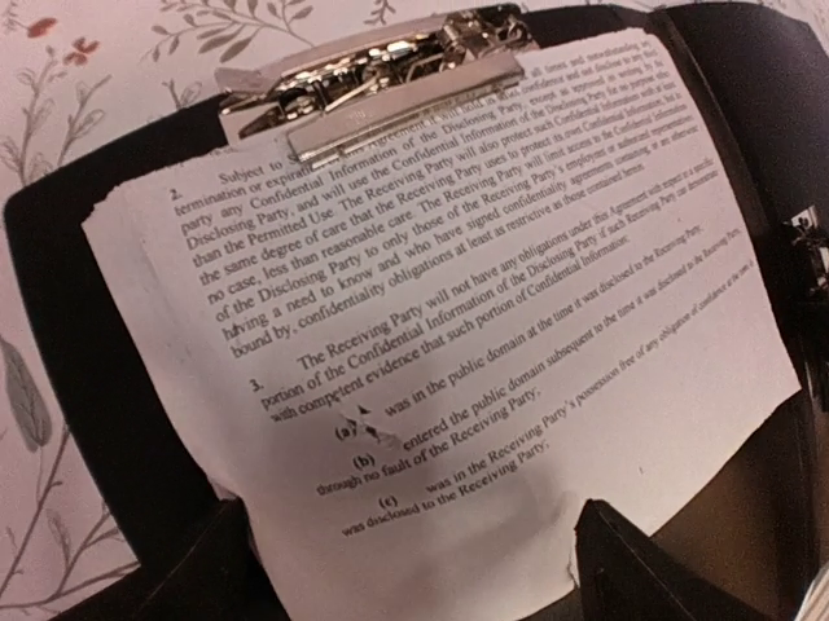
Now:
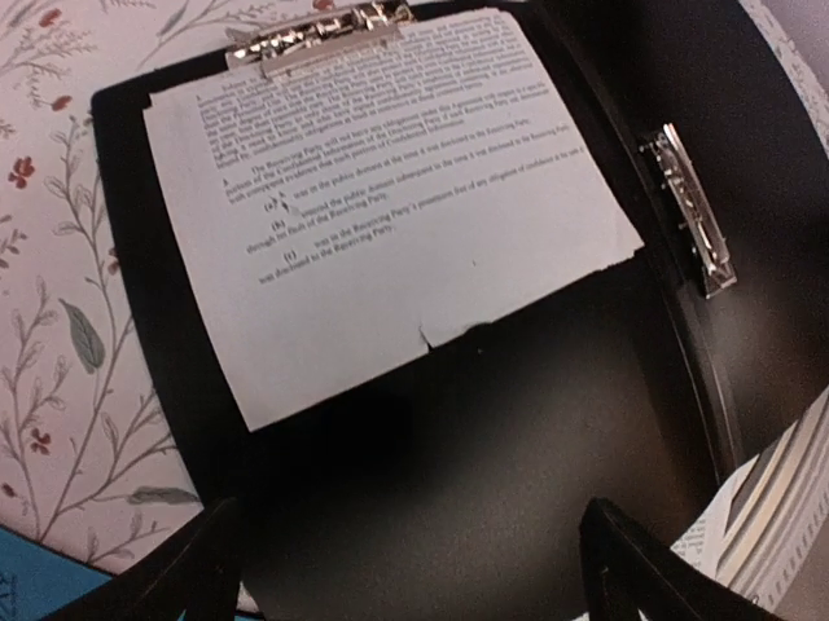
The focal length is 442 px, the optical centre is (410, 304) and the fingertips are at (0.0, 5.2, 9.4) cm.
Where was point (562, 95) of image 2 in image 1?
[729, 175]
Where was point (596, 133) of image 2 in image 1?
[760, 230]
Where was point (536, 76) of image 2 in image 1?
[703, 148]
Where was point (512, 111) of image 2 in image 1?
[681, 212]
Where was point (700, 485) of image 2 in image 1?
out of view
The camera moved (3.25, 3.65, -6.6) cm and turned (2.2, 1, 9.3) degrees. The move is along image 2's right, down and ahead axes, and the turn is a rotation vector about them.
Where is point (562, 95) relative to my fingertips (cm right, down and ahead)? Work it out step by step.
In image 1: (729, 175)
Lens distortion: too large to triangulate
Estimated depth ≈ 20.8 cm
Right of the camera ≈ 8.1 cm
Down from the camera ≈ -11.2 cm
Offset = (right, down, depth) - fingertips = (8.1, -11.2, 20.8) - (0.0, 5.2, 9.4) = (8.1, -16.4, 11.4) cm
Between the fingers? no
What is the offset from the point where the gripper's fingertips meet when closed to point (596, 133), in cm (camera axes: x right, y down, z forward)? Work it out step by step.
In image 1: (760, 230)
Lens distortion: too large to triangulate
Estimated depth ≈ 20.8 cm
Right of the camera ≈ 9.8 cm
Down from the camera ≈ -9.0 cm
Offset = (right, down, depth) - fingertips = (9.8, -9.0, 20.8) - (0.0, 5.2, 9.4) = (9.8, -14.2, 11.4) cm
Between the fingers? no
